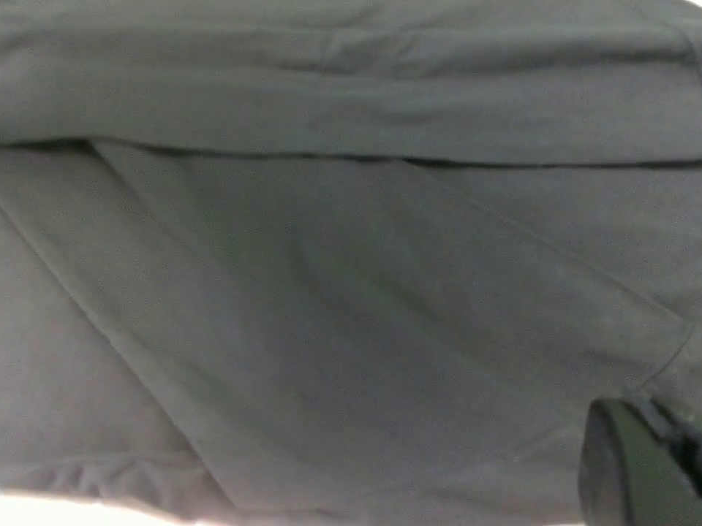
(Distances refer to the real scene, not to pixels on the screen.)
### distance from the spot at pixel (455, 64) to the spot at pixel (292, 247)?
I'd say 14.0 centimetres.

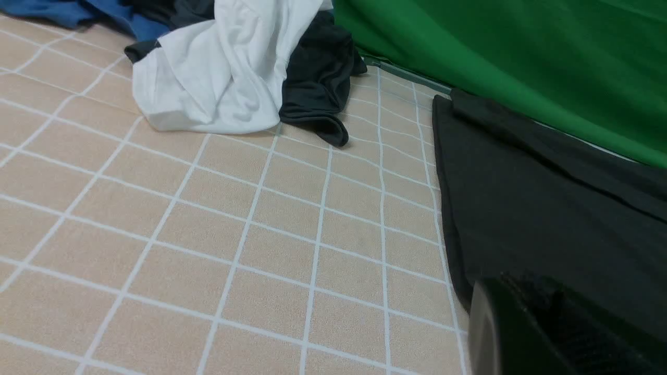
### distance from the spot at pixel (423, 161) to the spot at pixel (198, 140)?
I'd say 21.8 centimetres.

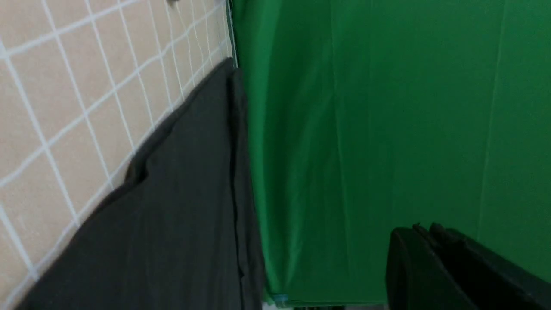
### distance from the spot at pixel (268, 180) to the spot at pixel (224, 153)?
I'd say 17.1 centimetres.

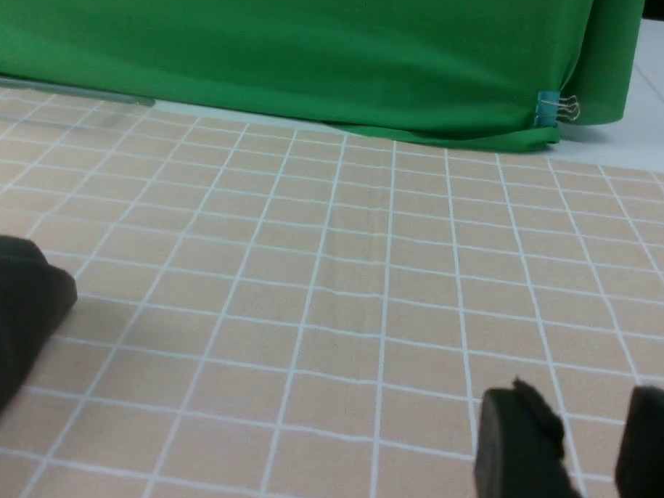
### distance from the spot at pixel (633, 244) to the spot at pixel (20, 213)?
I'd say 43.7 centimetres.

